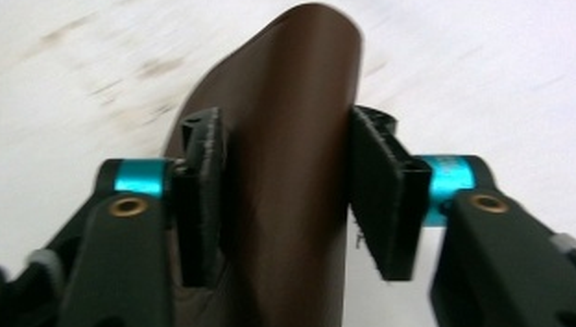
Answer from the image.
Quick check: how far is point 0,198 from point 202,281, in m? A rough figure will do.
0.13 metres
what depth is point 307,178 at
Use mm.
92 millimetres
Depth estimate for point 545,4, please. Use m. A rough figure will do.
0.24 metres
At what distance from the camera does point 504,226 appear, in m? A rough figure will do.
0.07 metres
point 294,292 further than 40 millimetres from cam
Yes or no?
Yes
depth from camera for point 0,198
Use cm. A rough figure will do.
16 centimetres
